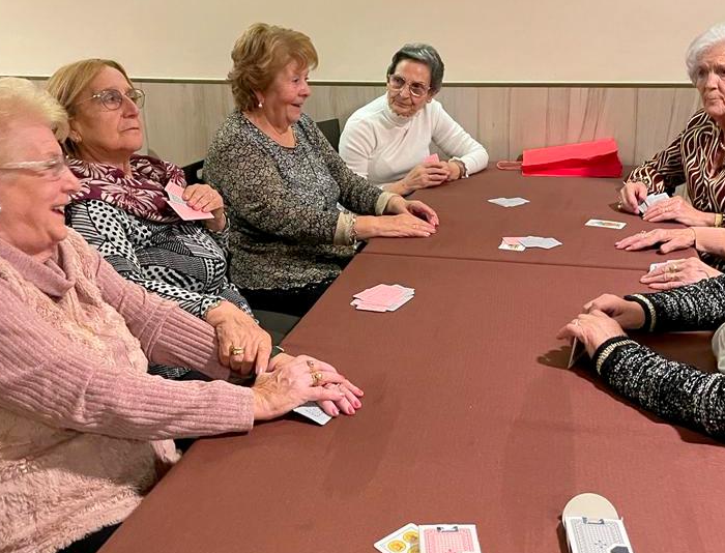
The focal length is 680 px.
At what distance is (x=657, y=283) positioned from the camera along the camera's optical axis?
1716 millimetres

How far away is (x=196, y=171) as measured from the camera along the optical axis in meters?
2.69

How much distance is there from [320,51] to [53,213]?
268 cm

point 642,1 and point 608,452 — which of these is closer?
point 608,452

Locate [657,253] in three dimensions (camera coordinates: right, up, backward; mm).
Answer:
(861, 68, -1971)

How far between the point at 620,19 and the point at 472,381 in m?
2.52

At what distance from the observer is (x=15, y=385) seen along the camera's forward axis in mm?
1027

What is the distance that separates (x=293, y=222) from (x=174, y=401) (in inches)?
46.7

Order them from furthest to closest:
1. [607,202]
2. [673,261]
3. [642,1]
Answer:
[642,1] > [607,202] > [673,261]

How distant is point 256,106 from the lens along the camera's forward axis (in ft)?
7.71

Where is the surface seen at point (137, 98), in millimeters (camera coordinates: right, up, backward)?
(-638, 503, -1911)

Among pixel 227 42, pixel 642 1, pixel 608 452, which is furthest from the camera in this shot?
pixel 227 42

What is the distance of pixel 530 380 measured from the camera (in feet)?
4.17

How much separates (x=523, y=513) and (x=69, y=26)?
412 centimetres

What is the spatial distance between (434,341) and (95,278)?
0.72m

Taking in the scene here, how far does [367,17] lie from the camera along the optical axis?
347 centimetres

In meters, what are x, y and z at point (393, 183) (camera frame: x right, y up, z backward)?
(0.14, 0.43, -3.16)

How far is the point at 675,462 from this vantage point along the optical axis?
1.03 meters

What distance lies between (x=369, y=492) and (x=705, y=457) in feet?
1.72

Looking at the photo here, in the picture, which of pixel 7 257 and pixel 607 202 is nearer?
pixel 7 257

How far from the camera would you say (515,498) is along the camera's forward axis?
96cm

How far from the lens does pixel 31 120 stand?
3.83ft

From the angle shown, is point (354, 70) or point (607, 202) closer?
point (607, 202)
